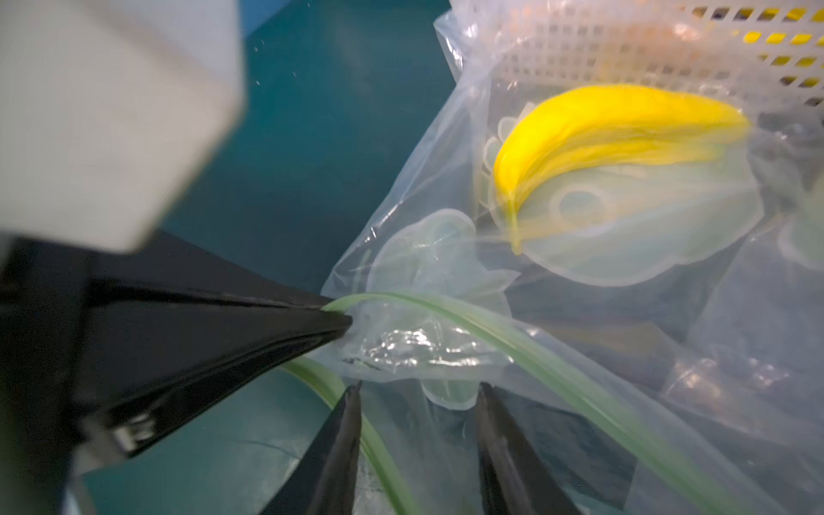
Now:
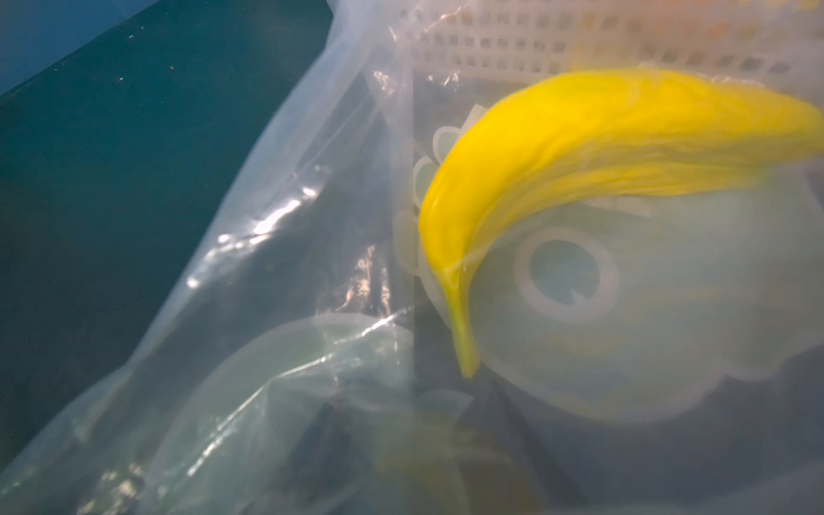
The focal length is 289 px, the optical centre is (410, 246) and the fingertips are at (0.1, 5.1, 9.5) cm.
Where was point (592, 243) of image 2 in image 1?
[601, 192]
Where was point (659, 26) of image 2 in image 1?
[658, 51]
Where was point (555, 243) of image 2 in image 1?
[578, 192]
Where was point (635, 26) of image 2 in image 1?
[642, 50]
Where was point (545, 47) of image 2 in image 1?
[581, 62]
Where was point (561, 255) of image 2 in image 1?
[581, 199]
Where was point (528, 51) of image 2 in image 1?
[569, 65]
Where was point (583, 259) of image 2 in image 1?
[594, 201]
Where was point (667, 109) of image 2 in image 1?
[638, 108]
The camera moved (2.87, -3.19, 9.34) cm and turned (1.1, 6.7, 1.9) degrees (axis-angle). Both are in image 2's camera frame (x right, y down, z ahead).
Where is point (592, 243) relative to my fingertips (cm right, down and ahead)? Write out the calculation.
Same point in image 1: (601, 192)
Lens distortion: small, but non-square pixels can throw off triangulation
Depth by eye ≈ 12.8 cm
Right of the camera = (x - centre x) × depth / focal length = (592 - 410) × 12.8 / 289 = 8.1 cm
Down from the camera = (y - centre y) × depth / focal length = (243 - 246) × 12.8 / 289 = -0.1 cm
From the fingertips = (right, down, depth) - fingertips = (8.1, -0.1, 12.8) - (0.1, 5.1, 9.5) = (8.0, -5.2, 3.3) cm
Would closing now pinch that exact spot? no
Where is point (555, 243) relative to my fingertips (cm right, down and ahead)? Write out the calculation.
Same point in image 1: (578, 192)
Lens distortion: small, but non-square pixels can throw off triangulation
Depth by eye ≈ 13.1 cm
Right of the camera = (x - centre x) × depth / focal length = (555 - 410) × 13.1 / 289 = 6.6 cm
Down from the camera = (y - centre y) × depth / focal length = (243 - 246) × 13.1 / 289 = -0.1 cm
From the fingertips = (right, down, depth) - fingertips = (6.6, -0.1, 13.1) - (0.1, 5.1, 9.5) = (6.5, -5.2, 3.6) cm
Would closing now pinch that exact spot? no
